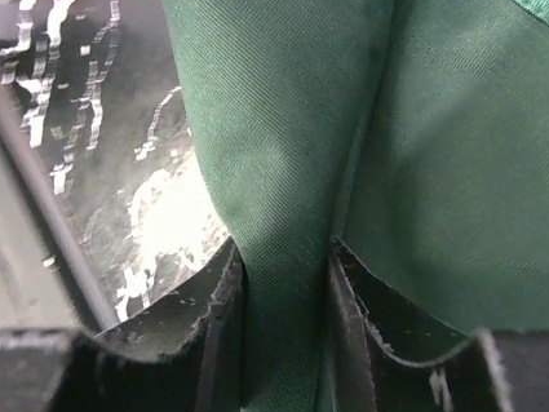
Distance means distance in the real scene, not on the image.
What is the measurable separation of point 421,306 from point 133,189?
14.1 cm

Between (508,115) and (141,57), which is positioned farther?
(141,57)

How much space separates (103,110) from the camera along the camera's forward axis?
232 millimetres

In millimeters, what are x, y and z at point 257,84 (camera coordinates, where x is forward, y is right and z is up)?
(108, -4, 26)

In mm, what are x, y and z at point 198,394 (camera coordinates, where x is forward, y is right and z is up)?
(70, -10, -25)

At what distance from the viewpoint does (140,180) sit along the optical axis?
0.221 meters

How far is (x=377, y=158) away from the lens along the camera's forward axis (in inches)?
5.29

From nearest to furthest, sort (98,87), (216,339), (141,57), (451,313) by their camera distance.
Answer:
(216,339) < (451,313) < (141,57) < (98,87)

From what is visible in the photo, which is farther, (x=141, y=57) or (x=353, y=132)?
(x=141, y=57)

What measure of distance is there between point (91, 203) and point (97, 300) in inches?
2.05

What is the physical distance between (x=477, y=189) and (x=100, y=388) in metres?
0.101

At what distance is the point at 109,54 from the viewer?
8.72 inches

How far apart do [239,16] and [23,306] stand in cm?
29.3

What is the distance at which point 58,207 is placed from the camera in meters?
0.282

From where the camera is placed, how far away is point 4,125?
317 millimetres

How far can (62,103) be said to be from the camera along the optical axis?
259 mm

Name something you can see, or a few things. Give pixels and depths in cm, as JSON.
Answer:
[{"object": "green napkin", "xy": [521, 186], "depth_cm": 11.3}]

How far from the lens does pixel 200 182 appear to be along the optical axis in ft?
0.632
